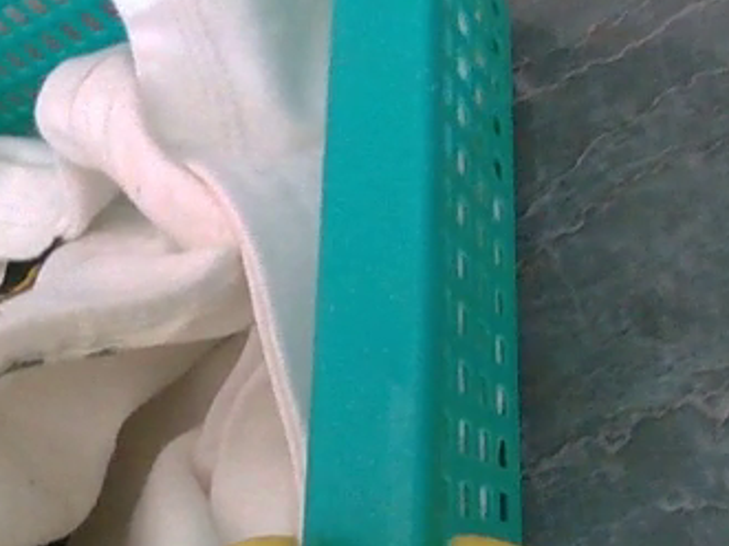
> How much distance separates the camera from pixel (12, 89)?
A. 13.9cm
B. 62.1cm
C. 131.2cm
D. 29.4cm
D.
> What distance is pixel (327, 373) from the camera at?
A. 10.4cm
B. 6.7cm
A.
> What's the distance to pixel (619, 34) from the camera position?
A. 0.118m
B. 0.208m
B.
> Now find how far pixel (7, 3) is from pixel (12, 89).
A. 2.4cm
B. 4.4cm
B.
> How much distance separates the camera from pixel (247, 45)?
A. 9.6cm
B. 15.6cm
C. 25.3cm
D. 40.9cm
B.
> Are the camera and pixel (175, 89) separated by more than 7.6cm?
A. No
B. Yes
B.
